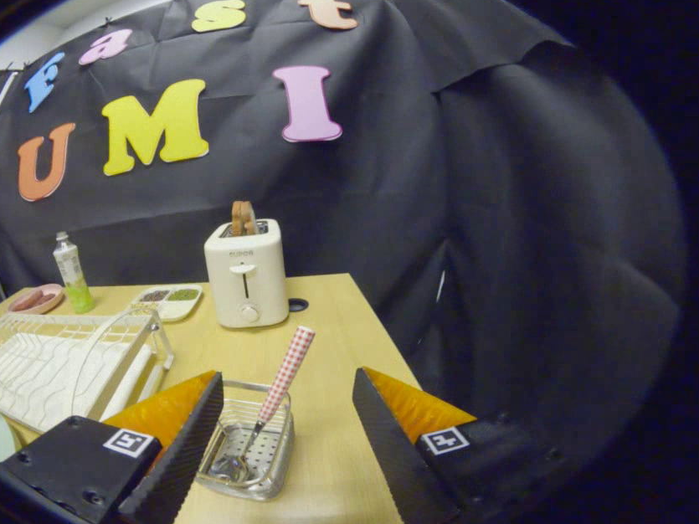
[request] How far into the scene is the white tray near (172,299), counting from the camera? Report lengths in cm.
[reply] It's roughly 45.7 centimetres from the lens.
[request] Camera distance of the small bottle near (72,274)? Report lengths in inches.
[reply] 13.0 inches from the camera.
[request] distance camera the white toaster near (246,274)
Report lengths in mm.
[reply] The depth is 360 millimetres.
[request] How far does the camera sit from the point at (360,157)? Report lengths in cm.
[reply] The point at (360,157) sits about 66.5 centimetres away.
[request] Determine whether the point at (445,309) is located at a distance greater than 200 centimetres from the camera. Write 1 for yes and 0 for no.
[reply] 0
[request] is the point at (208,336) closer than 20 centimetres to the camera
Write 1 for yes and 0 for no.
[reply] 0
